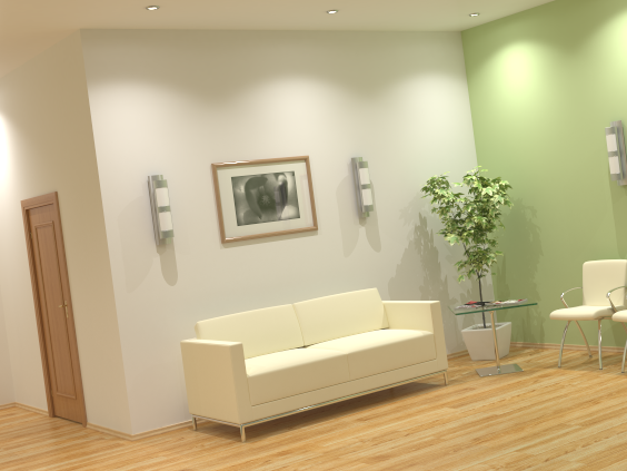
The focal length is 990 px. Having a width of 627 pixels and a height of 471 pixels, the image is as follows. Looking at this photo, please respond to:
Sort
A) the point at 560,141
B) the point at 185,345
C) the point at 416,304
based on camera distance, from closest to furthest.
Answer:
the point at 185,345 < the point at 416,304 < the point at 560,141

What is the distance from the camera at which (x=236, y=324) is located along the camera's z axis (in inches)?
327

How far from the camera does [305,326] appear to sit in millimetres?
8620

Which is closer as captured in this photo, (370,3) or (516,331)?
(370,3)

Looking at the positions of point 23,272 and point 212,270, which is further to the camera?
point 23,272

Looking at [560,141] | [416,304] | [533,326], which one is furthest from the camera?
[533,326]

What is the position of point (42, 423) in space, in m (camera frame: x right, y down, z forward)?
(-2.53, 1.76, 9.56)

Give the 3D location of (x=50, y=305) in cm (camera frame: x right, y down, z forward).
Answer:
(-246, 66, 955)

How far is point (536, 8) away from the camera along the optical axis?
30.7 ft

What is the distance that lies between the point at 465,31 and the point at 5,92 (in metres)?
4.67

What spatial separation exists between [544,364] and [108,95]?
4.50m

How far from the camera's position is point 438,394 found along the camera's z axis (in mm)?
8249

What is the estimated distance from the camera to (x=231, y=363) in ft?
24.6

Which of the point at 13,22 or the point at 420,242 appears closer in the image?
the point at 13,22

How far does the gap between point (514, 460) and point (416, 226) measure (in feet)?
13.7

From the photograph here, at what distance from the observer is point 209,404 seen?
7.89 metres

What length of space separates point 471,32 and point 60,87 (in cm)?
418

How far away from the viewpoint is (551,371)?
8.55 m

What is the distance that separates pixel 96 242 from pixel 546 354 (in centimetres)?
433

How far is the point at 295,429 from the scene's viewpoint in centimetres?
771

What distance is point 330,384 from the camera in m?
7.95

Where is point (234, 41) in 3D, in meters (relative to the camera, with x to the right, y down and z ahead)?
(-0.70, -1.72, 8.83)

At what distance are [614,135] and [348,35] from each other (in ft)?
8.92
